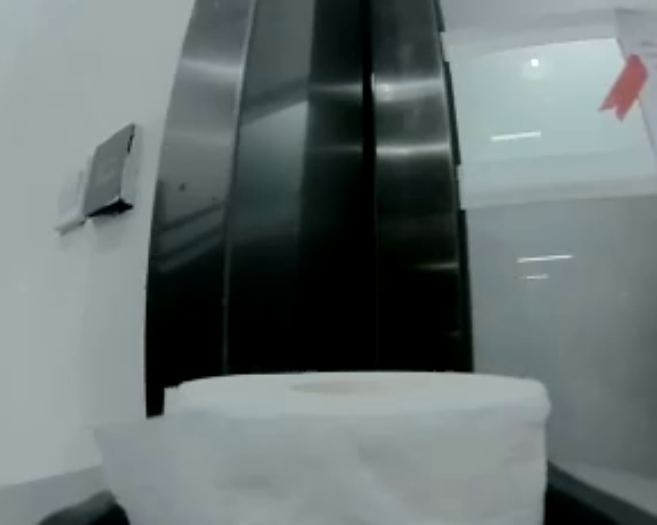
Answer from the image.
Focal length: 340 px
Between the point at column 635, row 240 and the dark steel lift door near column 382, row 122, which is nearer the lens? point at column 635, row 240
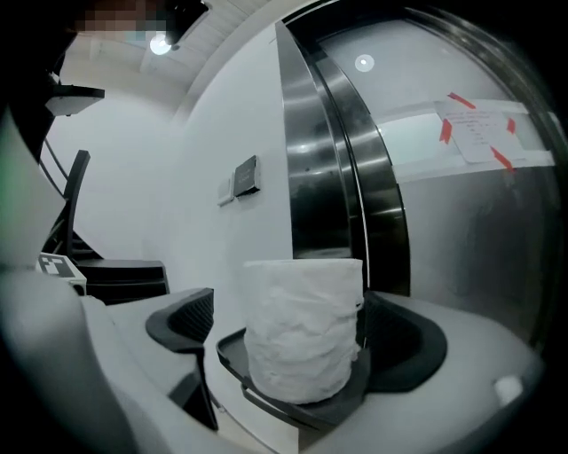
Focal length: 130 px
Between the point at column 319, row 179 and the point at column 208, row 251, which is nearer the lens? point at column 319, row 179
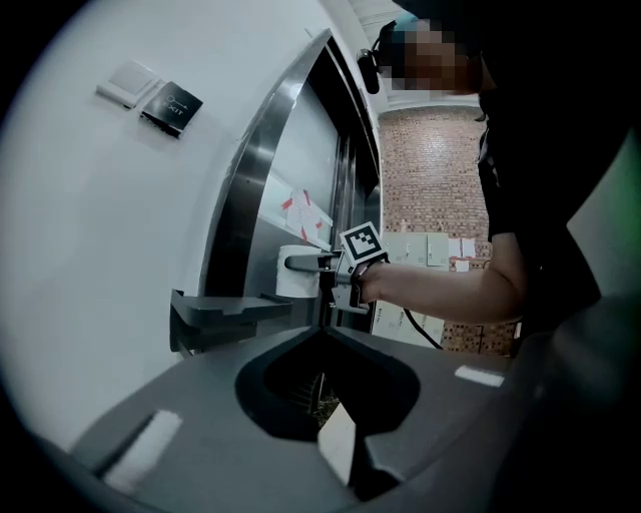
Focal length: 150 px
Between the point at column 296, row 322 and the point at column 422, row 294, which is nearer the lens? point at column 422, row 294
